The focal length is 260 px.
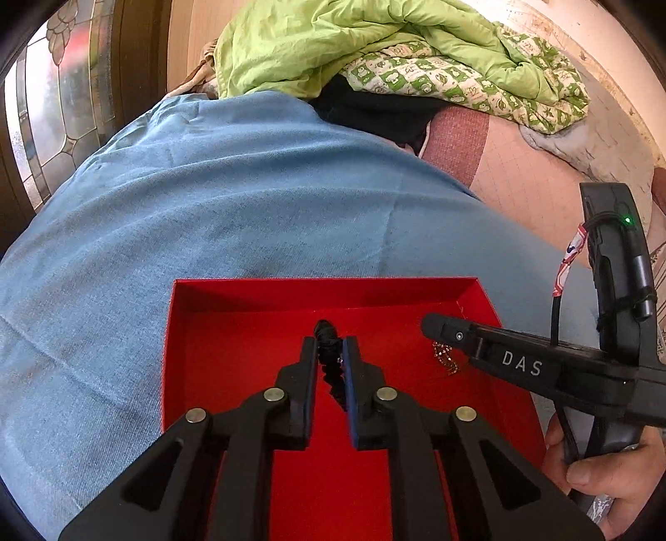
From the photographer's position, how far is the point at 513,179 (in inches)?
15.53

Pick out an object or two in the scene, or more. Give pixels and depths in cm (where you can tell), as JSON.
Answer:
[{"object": "blue blanket", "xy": [208, 200], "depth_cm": 20.6}, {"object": "red tray", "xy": [258, 291], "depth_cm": 15.4}, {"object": "black bracelet", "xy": [329, 358]}]

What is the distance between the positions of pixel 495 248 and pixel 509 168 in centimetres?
22.6

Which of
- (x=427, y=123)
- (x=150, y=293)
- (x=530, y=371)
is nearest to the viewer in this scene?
(x=530, y=371)

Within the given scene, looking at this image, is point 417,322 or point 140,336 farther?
point 417,322

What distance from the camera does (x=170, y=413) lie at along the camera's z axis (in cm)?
9.5

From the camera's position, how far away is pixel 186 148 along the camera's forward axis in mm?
259

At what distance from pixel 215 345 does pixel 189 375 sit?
0.086 ft

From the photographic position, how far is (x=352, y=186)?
0.962ft

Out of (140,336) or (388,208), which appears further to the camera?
(388,208)

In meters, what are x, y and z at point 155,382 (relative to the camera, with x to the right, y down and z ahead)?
(-0.108, 0.064, 0.121)

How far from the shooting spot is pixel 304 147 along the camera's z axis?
0.971 feet

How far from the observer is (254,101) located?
347 mm

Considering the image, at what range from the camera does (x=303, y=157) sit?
11.54 inches

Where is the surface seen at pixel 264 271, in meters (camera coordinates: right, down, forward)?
(-0.052, -0.005, 0.195)

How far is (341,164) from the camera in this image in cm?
31.5

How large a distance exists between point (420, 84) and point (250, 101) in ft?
0.996

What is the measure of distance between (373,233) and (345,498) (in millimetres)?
233
